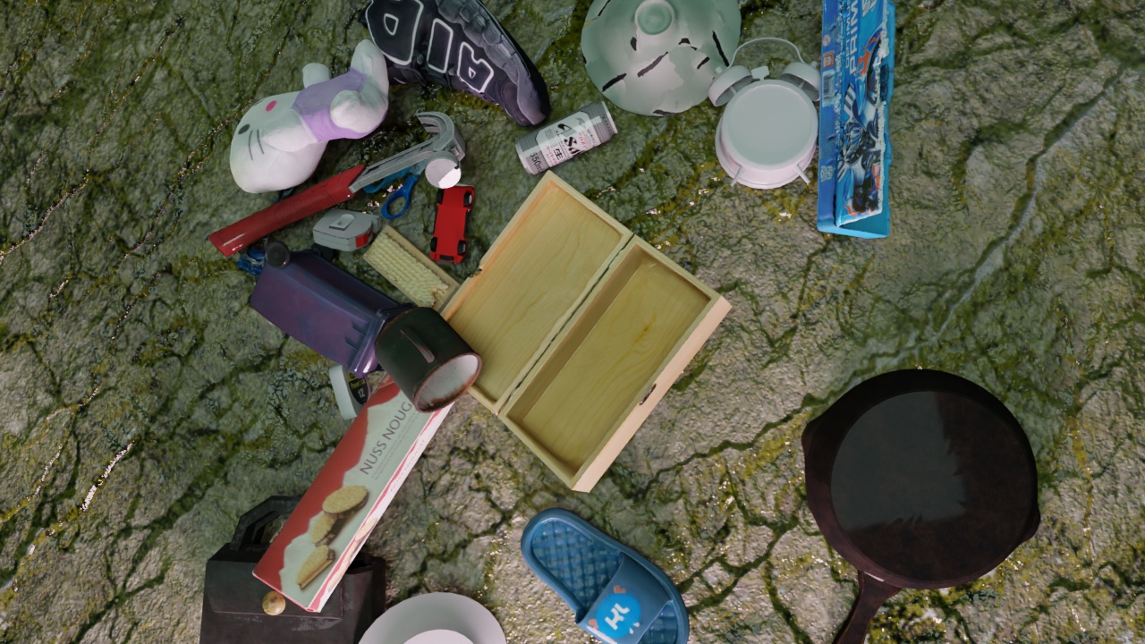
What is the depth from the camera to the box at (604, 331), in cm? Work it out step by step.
Edge pixels: (641, 238), (503, 422)
Real span across the line of sight: about 24.7 cm
Apparent span = sqrt((641 - 503)^2 + (422 - 238)^2) = 230 px
Focal length: about 820 px
Distance from the camera = focal length * real span / apparent span = 820 * 24.7 / 230 = 88.1 cm
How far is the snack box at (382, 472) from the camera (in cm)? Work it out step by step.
Edge pixels: (411, 404), (283, 596)
Real span across the line of sight: about 24.6 cm
Apparent span = sqrt((411 - 283)^2 + (596 - 404)^2) = 231 px
Distance from the camera = focal length * real span / apparent span = 820 * 24.6 / 231 = 87.3 cm
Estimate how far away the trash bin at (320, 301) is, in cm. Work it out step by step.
Edge pixels: (251, 294), (380, 368)
Real span across the line of sight: about 16.5 cm
Apparent span = sqrt((380 - 251)^2 + (368 - 294)^2) = 149 px
Distance from the camera = focal length * real span / apparent span = 820 * 16.5 / 149 = 90.8 cm
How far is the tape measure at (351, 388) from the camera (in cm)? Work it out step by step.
Edge pixels: (336, 364), (352, 419)
Real span across the line of sight: about 6.5 cm
Apparent span = sqrt((352 - 336)^2 + (419 - 364)^2) = 57 px
Distance from the camera = focal length * real span / apparent span = 820 * 6.5 / 57 = 93.5 cm
